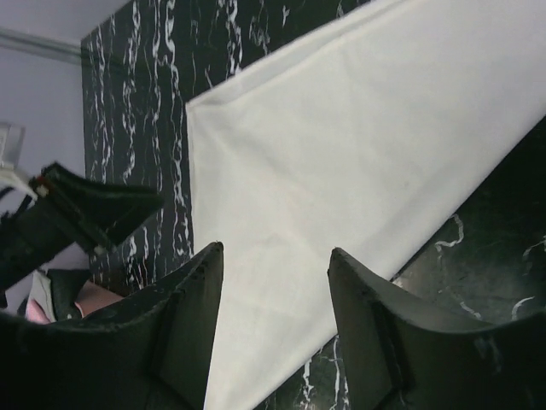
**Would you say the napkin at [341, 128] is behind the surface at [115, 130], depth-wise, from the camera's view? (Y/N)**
N

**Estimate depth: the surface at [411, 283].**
0.253 m

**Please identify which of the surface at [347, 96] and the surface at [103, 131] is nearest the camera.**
the surface at [347, 96]

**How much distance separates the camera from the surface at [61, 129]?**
0.744 m

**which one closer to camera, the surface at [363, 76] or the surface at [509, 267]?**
the surface at [509, 267]

